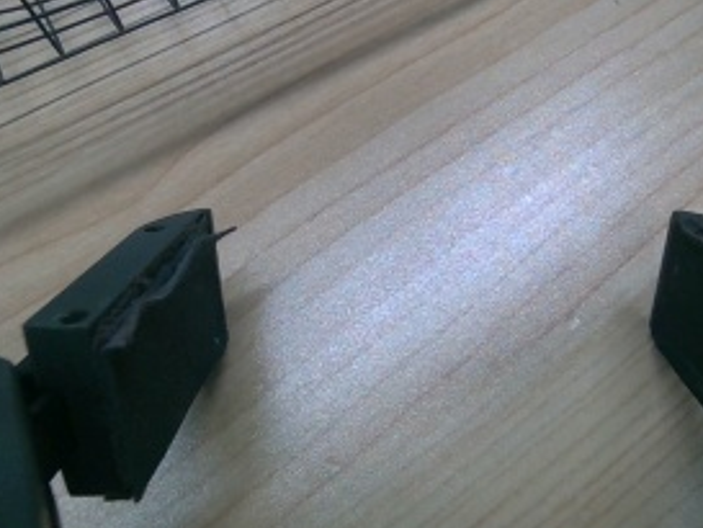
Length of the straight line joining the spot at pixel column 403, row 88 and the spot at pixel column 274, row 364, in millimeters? 69 millimeters.
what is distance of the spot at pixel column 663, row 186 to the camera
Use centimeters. 11.3 centimeters.
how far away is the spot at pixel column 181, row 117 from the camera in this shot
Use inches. 5.0 inches.
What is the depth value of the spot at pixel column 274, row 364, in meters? 0.103 meters.
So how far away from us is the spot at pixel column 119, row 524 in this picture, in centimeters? 9.2 centimeters.
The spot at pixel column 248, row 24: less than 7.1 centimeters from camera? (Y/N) N.
